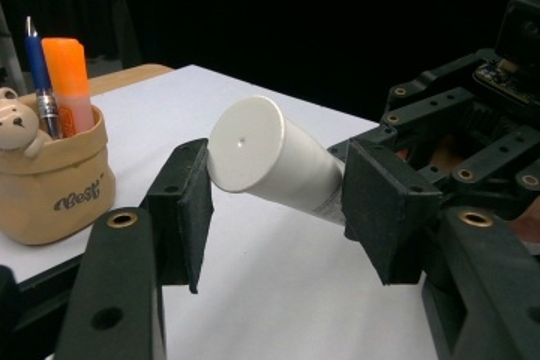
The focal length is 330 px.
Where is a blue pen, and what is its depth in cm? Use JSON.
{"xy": [48, 110], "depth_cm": 23.0}
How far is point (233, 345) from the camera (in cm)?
18.8
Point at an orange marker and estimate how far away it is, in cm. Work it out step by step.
Pixel: (63, 51)
Edge pixels: (52, 88), (87, 80)
Apparent size = sqrt((87 - 52)^2 + (88 - 80)^2) = 36 px
Real size: about 2.4 cm
Distance = focal length * real size / apparent size = 330 * 2.4 / 36 = 22.0 cm
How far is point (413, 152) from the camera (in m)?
0.17
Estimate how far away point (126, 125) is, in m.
0.39
